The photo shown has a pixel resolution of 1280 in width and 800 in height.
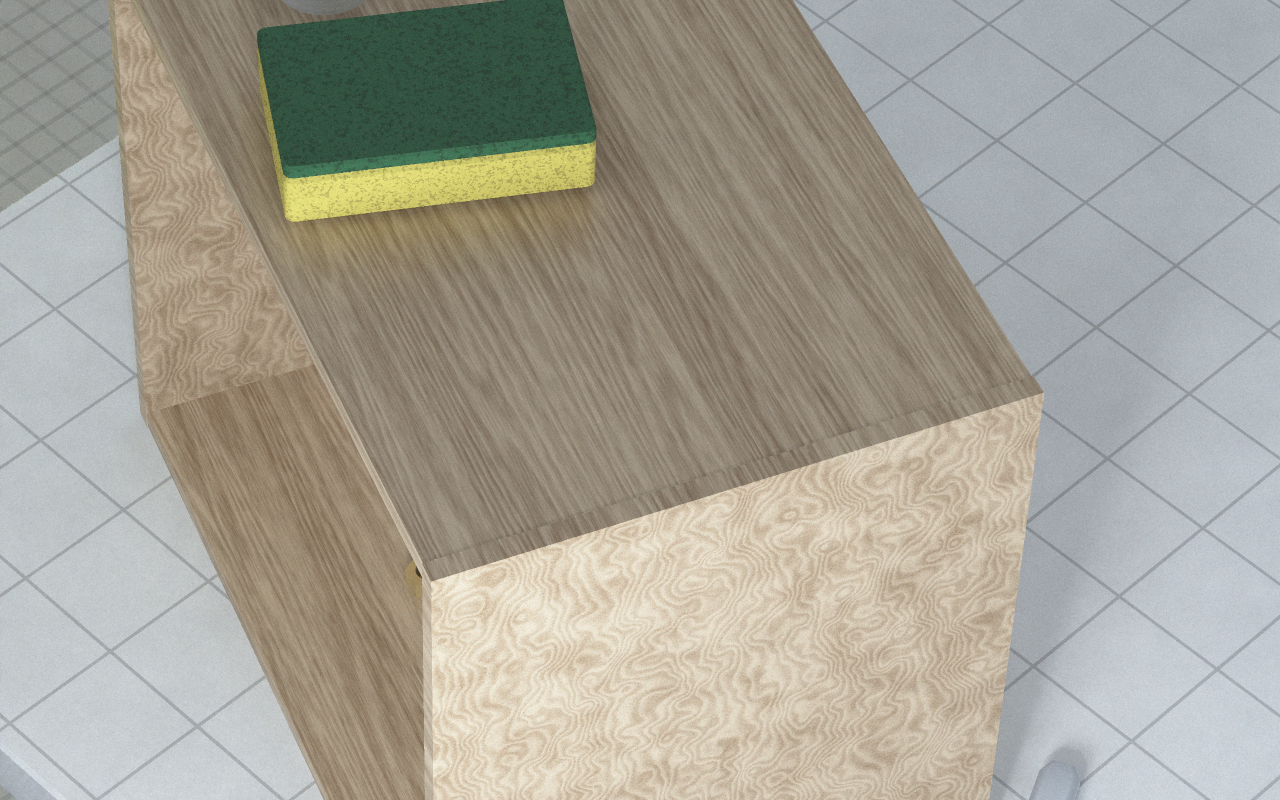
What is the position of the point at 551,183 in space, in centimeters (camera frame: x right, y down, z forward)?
(-3.2, -7.8, 171.9)

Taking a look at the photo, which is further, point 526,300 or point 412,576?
point 412,576

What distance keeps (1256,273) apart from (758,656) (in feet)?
1.51

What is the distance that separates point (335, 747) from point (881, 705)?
24.4 centimetres

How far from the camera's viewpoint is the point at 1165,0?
2196mm

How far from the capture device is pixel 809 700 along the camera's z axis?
5.723ft

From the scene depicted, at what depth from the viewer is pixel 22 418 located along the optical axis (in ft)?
6.59

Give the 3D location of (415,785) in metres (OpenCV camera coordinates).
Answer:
(-0.088, 0.151, 1.877)

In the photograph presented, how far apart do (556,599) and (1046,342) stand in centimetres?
47.1

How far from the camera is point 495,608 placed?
5.339ft

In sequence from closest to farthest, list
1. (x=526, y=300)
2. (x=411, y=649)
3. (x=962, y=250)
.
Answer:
(x=526, y=300) < (x=411, y=649) < (x=962, y=250)

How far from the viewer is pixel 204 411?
2.00 m

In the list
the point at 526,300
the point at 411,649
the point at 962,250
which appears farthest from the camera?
the point at 962,250

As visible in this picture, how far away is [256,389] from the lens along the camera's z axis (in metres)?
2.01

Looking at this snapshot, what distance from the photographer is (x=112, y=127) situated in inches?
124.59

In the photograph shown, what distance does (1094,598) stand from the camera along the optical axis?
196.0cm

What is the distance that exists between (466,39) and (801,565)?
23.0 cm

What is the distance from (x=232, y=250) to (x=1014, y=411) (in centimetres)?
41.6

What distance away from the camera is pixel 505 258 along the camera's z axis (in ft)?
5.58

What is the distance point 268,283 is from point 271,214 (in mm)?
262

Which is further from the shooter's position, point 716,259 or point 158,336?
point 158,336

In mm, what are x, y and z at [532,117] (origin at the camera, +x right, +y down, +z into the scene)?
(-38, -101, 1708)
